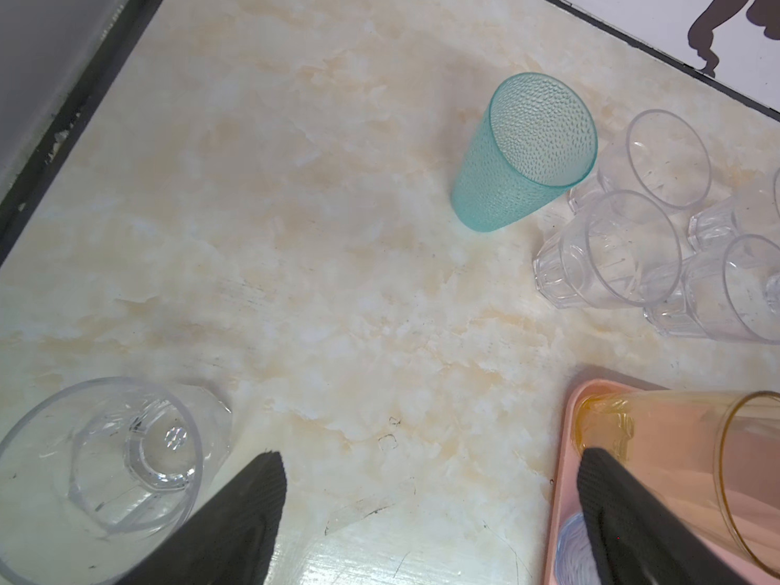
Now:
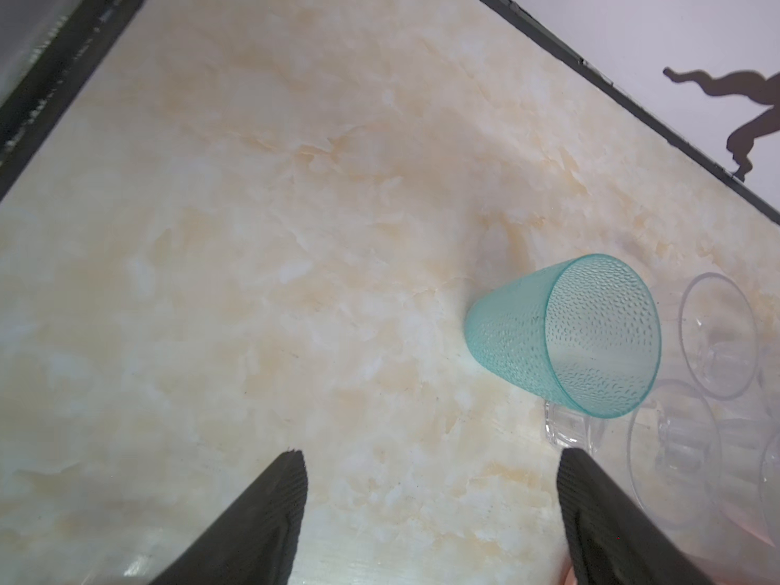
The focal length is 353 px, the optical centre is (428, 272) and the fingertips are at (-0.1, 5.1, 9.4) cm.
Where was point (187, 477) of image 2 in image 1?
[236, 309]
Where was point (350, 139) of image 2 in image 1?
[341, 59]
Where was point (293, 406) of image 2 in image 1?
[314, 259]
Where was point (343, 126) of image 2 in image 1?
[335, 50]
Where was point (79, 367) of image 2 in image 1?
[153, 228]
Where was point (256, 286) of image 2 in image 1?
[277, 170]
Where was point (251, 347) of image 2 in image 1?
[277, 214]
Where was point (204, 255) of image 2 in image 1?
[236, 148]
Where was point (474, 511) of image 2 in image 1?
[476, 346]
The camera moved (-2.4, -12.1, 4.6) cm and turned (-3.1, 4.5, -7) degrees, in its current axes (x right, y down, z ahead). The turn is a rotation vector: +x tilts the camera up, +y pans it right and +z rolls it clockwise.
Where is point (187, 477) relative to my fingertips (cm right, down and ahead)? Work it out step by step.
Same point in image 1: (236, 309)
Lens distortion: small
With the camera's turn undone = (236, 309) rotated by (3.1, -4.5, 7) degrees = (197, 265)
Disparity in y = 265 - 477 = -212 px
Pixels from centre = 265 - 272 = -7 px
Depth = (focal length * move down - pixels from centre * move ahead) / disparity = (353 * (-12.1) - (-7) * 4.6) / (-212) = (-4271.3 - (-32.2)) / (-212) = -4239.1 / (-212) = 20.0 cm
Right of the camera ~ -13.8 cm
Down from the camera ~ 10.9 cm
From the fingertips = (right, down, depth) - fingertips = (-13.8, 10.9, 20.0) - (-0.1, 5.1, 9.4) = (-13.7, 5.8, 10.6) cm
If I closed now, would that point be between the fingertips? no
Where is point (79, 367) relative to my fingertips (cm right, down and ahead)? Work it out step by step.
Same point in image 1: (153, 228)
Lens distortion: small
With the camera's turn undone = (153, 228) rotated by (3.1, -4.5, 7) degrees = (111, 167)
Disparity in y = 167 - 367 = -200 px
Pixels from centre = 167 - 272 = -105 px
Depth = (focal length * move down - pixels from centre * move ahead) / disparity = (353 * (-12.1) - (-105) * 4.6) / (-200) = (-4271.3 - (-483)) / (-200) = -3788.3 / (-200) = 18.9 cm
Right of the camera ~ -18.8 cm
Down from the camera ~ 4.8 cm
From the fingertips = (right, down, depth) - fingertips = (-18.8, 4.8, 18.9) - (-0.1, 5.1, 9.4) = (-18.7, -0.3, 9.5) cm
If I closed now, would that point be between the fingertips? no
